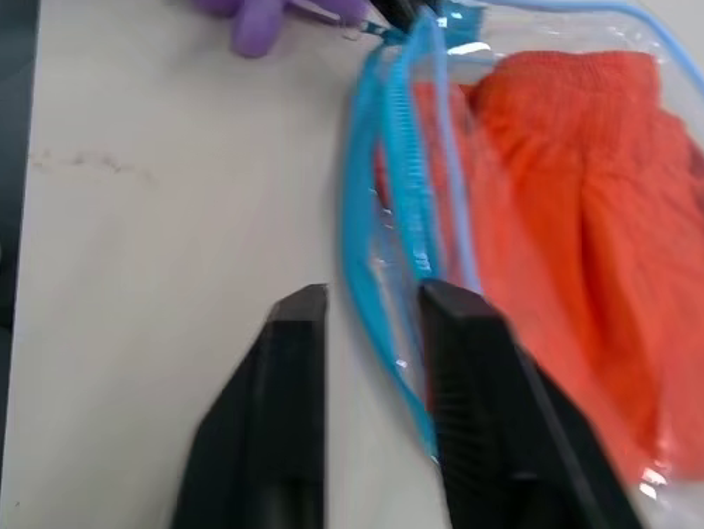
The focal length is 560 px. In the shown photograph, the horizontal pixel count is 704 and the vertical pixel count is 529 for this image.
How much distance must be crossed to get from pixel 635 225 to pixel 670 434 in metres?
0.08

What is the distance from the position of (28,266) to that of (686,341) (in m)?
0.23

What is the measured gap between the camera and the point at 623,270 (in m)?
0.20

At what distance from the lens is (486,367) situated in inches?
2.75

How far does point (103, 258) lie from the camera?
0.21m

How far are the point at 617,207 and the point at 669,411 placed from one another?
7.6 centimetres

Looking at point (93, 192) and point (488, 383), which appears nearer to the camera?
point (488, 383)

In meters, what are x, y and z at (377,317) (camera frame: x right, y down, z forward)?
(0.009, 0.018, 0.190)

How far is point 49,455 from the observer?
0.536 feet

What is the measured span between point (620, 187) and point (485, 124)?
0.193 ft

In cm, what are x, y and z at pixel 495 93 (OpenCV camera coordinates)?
(6.2, -7.4, 23.8)

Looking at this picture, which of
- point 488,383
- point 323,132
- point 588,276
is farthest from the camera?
point 323,132

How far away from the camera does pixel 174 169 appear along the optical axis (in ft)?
0.78

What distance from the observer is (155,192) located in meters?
0.23

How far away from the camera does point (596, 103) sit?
0.23 m

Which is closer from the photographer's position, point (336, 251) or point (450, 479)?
point (450, 479)

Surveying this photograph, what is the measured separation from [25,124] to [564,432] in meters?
0.27

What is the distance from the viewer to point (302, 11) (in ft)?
1.02

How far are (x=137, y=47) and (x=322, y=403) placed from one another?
10.75 inches

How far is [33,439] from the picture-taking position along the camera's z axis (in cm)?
16.5

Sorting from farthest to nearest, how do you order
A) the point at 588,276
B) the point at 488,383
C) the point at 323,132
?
the point at 323,132, the point at 588,276, the point at 488,383

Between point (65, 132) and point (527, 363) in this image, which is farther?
point (65, 132)

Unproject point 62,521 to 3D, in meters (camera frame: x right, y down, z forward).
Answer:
(-0.081, 0.072, 0.154)
